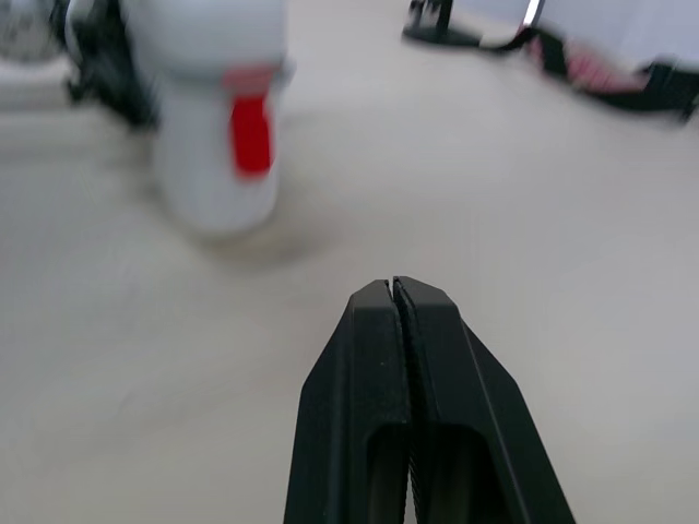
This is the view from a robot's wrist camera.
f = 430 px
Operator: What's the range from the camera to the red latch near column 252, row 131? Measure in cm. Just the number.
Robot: 16.6
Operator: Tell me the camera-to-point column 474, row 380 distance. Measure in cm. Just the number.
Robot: 6.2
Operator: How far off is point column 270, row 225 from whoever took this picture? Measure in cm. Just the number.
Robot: 20.3
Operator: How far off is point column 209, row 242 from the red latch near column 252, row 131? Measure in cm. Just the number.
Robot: 5.4
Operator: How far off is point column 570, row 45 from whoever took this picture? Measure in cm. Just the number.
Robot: 49.7
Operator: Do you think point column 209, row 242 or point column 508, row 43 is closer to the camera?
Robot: point column 209, row 242
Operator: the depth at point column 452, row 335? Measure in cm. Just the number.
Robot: 6.8
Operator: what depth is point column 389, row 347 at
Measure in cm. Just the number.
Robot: 6.5
